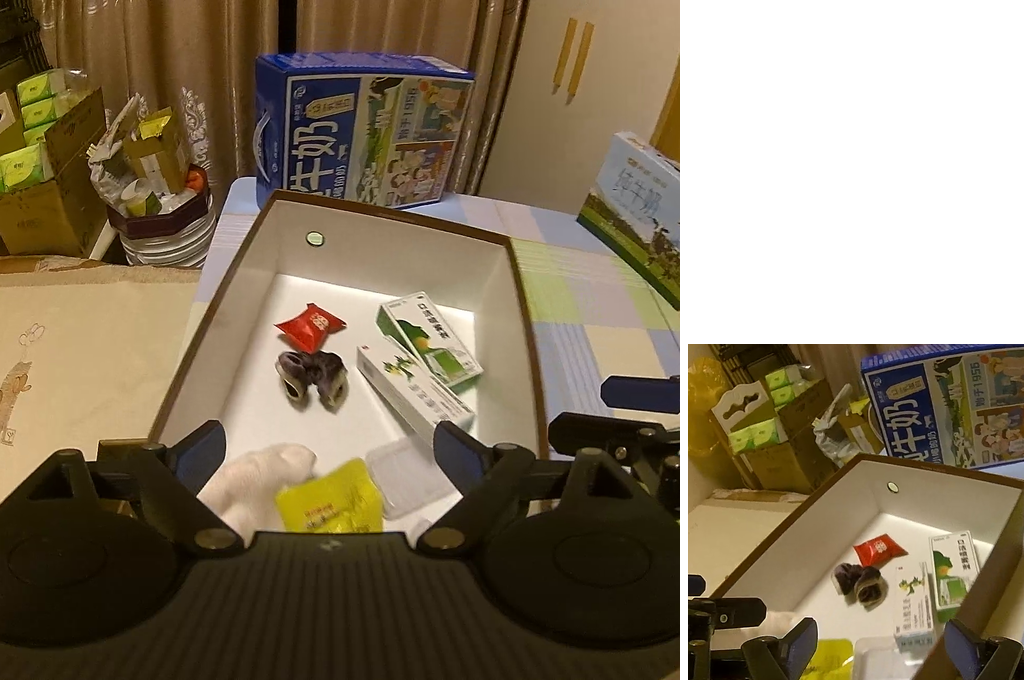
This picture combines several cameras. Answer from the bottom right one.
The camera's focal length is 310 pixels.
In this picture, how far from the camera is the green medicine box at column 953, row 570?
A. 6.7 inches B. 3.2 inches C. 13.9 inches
C. 13.9 inches
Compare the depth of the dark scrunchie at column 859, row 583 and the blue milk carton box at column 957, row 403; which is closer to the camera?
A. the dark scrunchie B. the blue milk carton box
A. the dark scrunchie
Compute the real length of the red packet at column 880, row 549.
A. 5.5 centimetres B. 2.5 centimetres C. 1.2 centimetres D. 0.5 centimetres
A. 5.5 centimetres
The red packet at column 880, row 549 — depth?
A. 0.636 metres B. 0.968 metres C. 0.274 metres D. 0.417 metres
D. 0.417 metres
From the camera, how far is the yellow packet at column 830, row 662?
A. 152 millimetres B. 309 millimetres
B. 309 millimetres
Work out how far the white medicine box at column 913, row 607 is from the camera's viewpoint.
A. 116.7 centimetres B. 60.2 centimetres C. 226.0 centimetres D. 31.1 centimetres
D. 31.1 centimetres
